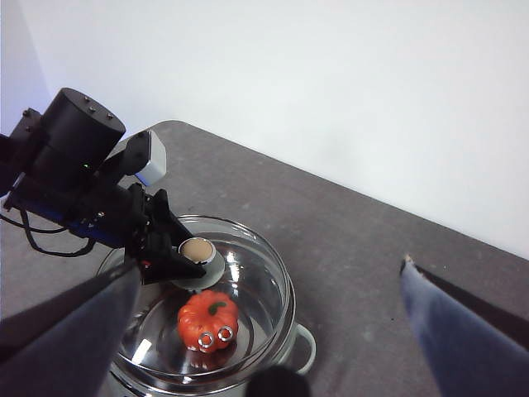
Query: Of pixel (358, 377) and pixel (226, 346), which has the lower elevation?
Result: Pixel (358, 377).
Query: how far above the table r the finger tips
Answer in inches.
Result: 17.0 inches.
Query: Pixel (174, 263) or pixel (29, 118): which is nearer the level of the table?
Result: Pixel (174, 263).
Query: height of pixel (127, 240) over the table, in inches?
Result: 10.1 inches.
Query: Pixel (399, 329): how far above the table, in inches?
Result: 0.0 inches.
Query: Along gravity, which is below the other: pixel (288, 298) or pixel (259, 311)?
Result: Pixel (259, 311).
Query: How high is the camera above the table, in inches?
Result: 21.1 inches.
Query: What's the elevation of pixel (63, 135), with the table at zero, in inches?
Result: 14.5 inches.
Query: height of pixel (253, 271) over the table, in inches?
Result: 3.6 inches.
